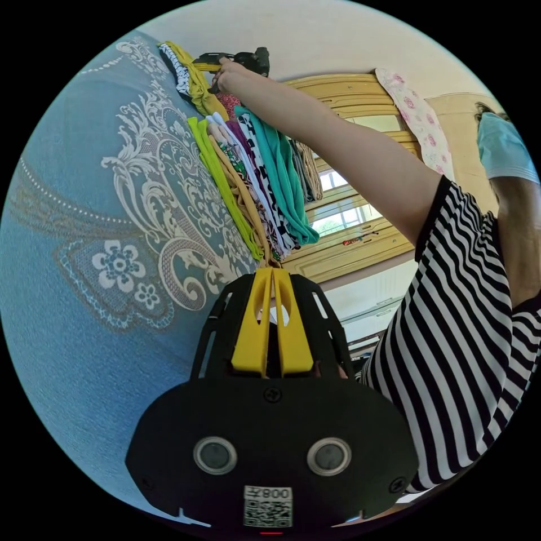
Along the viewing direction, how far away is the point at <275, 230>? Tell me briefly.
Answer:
Maybe 1.6 feet.
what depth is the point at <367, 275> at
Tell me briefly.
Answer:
6.9 feet from the camera.
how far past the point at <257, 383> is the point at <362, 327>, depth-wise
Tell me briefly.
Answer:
The point at <362, 327> is 8.8 feet farther back.
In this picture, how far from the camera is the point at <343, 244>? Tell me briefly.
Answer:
It's 6.1 feet away.
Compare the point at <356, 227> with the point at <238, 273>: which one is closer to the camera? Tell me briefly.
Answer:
The point at <238, 273> sits closer.
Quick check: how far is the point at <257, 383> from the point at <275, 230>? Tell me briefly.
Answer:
About 1.5 feet apart.
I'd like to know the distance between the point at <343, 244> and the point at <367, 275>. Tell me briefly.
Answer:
Best guess: 2.2 feet.
